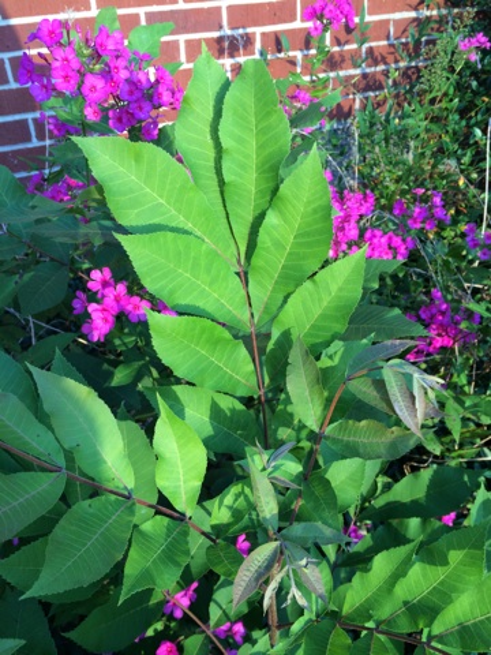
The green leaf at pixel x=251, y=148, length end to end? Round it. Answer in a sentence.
Measured along its longest side, the green leaf at pixel x=251, y=148 is about 16 centimeters.
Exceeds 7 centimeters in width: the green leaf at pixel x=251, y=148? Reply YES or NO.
NO
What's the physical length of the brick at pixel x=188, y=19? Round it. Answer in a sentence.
The real-world length of the brick at pixel x=188, y=19 comes to approximately 16 centimeters.
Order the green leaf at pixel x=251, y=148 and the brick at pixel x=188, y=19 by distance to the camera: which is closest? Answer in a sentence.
Comparing how far the green leaf at pixel x=251, y=148 and the brick at pixel x=188, y=19 are from the camera, the nearer is the green leaf.
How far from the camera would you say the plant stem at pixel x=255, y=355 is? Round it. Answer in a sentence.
The distance from the camera to the plant stem at pixel x=255, y=355 is 91 centimeters.
